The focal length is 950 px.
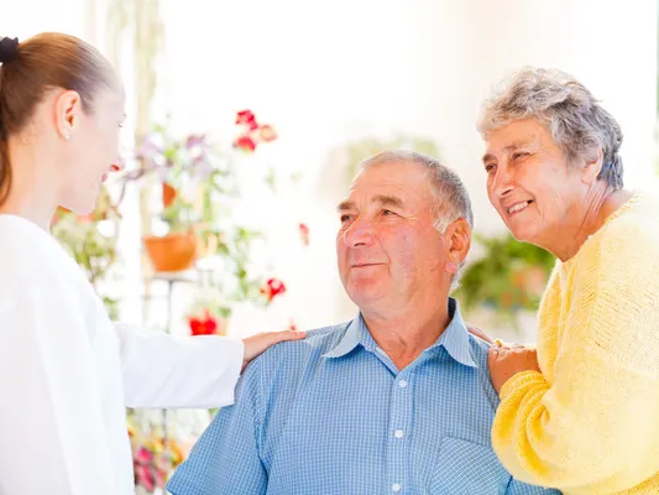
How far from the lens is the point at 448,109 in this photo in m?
4.58

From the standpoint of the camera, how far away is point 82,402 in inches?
53.0

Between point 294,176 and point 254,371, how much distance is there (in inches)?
74.9

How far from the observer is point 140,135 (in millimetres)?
3326

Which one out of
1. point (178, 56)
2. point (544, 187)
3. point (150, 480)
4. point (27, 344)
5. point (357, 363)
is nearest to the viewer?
point (27, 344)

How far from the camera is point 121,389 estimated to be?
5.05 feet

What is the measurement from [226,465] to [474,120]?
3.02m

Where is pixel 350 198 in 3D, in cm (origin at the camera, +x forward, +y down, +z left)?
(208, -11, -5)

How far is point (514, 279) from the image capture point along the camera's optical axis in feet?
13.8

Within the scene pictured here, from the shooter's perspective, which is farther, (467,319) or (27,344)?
(467,319)

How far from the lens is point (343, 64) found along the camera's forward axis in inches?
175

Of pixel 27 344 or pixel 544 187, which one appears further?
pixel 544 187

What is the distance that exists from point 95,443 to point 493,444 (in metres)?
0.63

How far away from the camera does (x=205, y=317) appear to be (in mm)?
3023

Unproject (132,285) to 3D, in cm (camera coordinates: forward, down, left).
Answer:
(404, 16, 84)

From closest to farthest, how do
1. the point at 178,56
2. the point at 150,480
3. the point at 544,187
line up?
the point at 544,187 < the point at 150,480 < the point at 178,56

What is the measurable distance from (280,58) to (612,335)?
3241 mm

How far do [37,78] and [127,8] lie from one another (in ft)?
8.84

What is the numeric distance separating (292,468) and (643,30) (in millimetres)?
2653

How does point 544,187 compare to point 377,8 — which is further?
point 377,8

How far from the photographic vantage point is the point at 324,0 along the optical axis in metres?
4.41

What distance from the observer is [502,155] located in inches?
65.4

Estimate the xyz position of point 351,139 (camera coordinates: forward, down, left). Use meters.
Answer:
(4.44, -0.51, -0.10)
